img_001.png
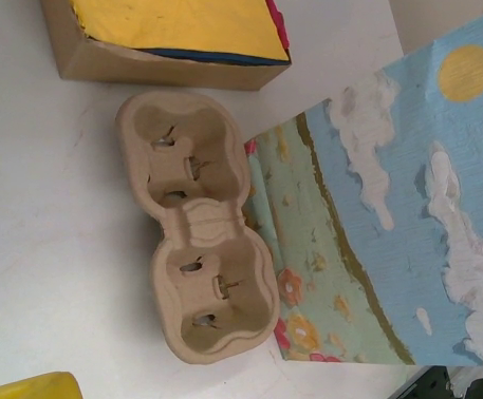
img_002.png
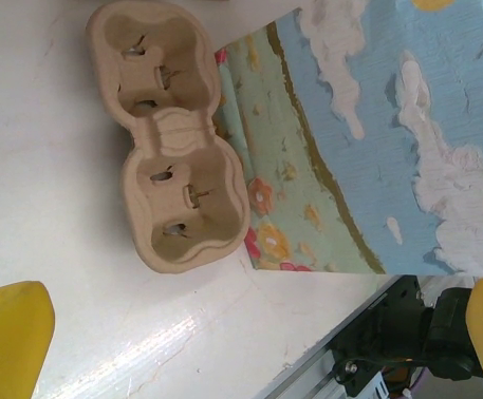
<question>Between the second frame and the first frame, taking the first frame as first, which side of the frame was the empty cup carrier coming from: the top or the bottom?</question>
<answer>The bottom.</answer>
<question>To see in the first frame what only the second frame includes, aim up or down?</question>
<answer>Down.</answer>
